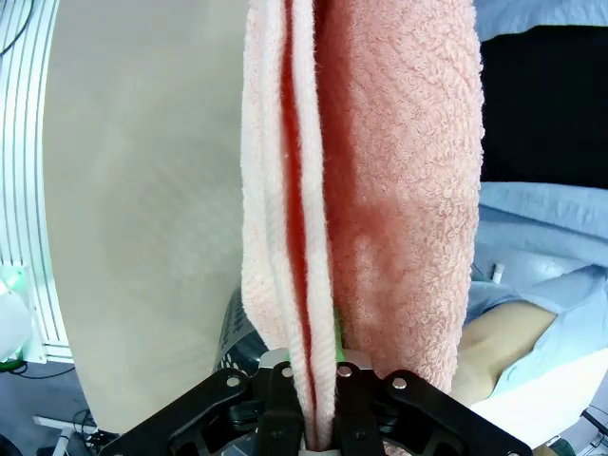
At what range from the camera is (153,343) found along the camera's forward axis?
50.2 cm

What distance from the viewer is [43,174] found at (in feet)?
1.312

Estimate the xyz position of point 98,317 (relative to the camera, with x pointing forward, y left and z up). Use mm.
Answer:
(471, 333, -134)

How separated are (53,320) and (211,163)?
52.3 cm

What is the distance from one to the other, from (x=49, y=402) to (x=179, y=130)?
1905mm

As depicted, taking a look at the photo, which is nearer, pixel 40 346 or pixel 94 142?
pixel 94 142

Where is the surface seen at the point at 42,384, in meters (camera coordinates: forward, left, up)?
(1.344, 1.440, -0.819)

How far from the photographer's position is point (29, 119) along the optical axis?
48.3cm

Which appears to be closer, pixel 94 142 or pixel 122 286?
pixel 94 142

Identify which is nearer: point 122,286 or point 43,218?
point 122,286

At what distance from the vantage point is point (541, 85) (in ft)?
1.017

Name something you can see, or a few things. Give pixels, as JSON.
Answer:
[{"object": "towel", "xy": [399, 170]}]

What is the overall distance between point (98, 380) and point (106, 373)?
0.028m

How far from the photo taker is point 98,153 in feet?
1.364

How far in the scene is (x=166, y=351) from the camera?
0.510 metres

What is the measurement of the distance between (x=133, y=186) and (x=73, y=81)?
18.9 cm

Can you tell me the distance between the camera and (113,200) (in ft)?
1.436

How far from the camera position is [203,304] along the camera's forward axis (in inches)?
19.90
